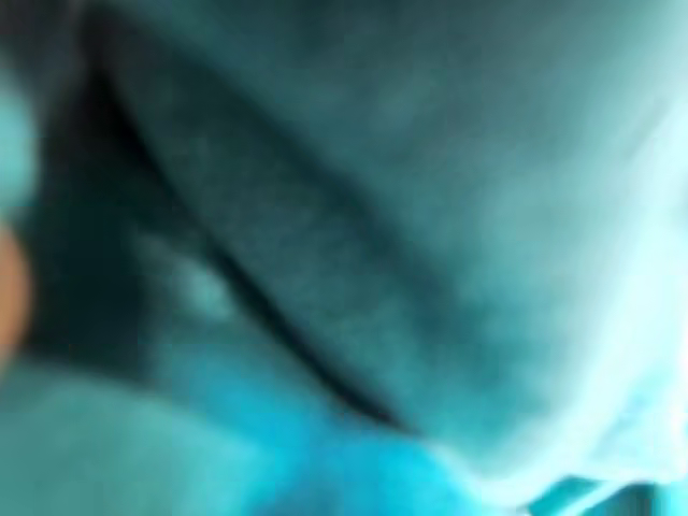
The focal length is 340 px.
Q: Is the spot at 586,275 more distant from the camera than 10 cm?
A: No
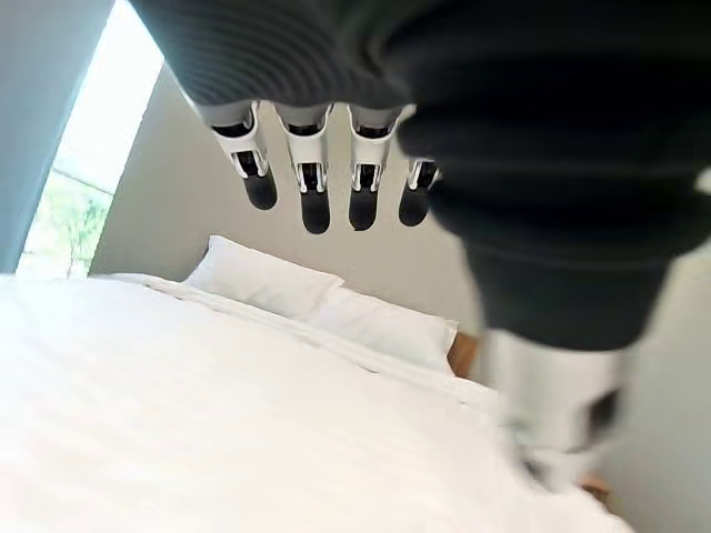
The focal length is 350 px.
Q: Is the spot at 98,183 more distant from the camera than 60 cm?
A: Yes
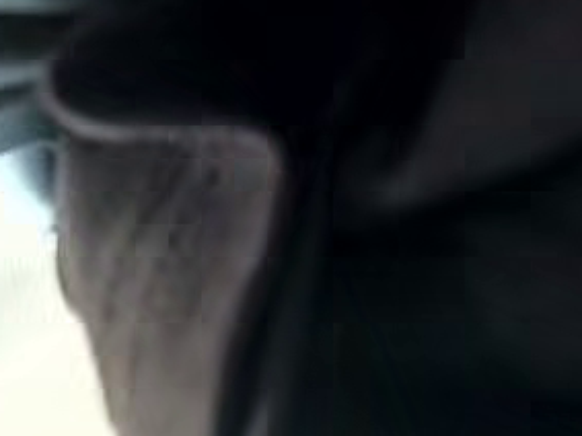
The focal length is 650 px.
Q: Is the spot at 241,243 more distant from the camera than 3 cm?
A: Yes
